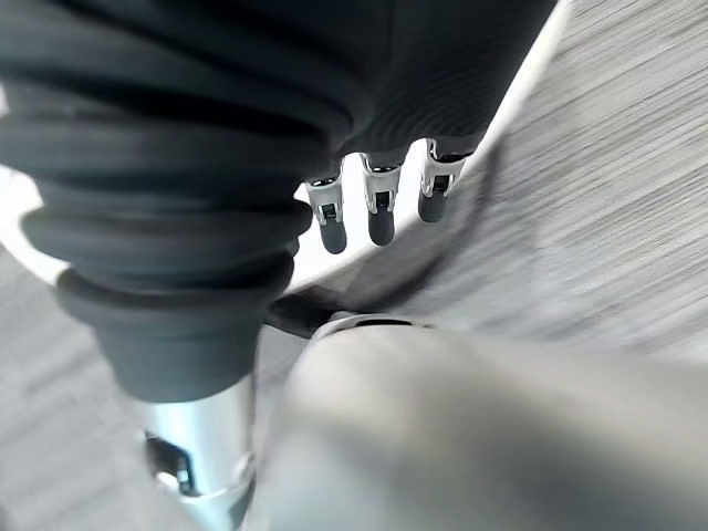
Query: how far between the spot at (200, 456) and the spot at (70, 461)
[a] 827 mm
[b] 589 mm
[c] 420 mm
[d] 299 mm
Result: a
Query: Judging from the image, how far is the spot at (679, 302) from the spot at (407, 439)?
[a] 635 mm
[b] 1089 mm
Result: a
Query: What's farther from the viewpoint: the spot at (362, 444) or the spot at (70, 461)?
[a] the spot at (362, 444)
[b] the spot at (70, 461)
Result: b
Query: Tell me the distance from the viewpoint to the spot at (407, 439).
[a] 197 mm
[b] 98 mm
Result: b
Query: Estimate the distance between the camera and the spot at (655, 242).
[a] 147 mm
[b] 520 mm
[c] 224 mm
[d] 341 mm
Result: b
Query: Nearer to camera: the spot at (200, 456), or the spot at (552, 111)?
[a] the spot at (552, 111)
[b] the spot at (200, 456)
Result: b
